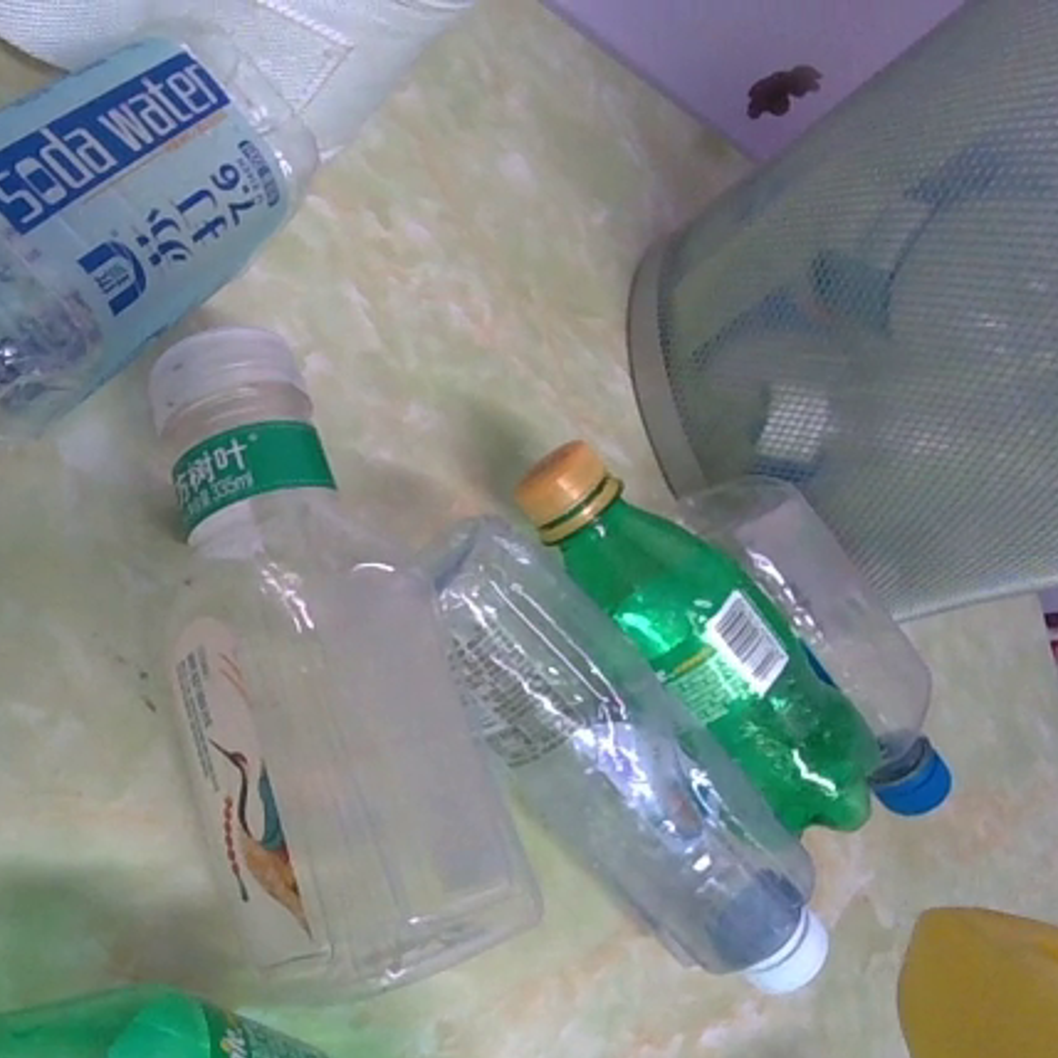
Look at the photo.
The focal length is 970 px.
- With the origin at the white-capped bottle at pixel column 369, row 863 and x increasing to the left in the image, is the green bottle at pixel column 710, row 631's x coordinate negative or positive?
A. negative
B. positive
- A
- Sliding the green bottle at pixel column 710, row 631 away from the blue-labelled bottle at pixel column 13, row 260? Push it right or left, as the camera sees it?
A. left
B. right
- B
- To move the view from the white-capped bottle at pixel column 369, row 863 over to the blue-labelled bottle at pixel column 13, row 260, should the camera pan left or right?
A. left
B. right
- A
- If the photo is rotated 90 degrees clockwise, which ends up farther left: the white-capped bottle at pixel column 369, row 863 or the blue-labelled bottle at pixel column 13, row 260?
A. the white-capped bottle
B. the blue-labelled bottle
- A
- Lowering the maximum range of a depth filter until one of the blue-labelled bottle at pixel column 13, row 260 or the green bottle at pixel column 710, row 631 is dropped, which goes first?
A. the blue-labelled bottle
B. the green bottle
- B
